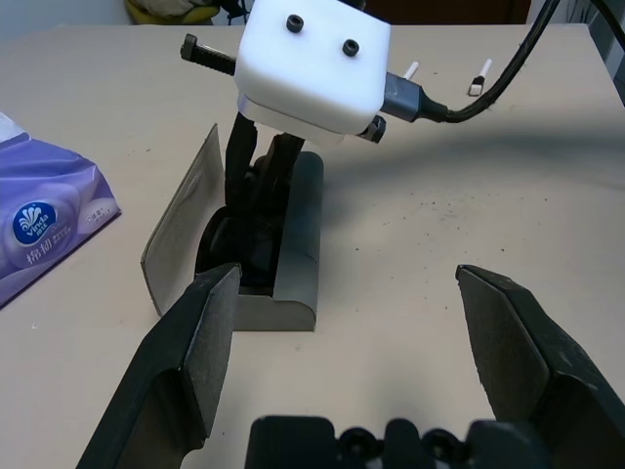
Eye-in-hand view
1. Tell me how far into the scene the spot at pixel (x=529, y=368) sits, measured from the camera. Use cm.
Approx. 7.8 cm
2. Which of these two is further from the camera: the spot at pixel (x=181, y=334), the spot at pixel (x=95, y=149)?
The spot at pixel (x=95, y=149)
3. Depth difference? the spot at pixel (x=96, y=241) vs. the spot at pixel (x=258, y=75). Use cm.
Approx. 16.0 cm
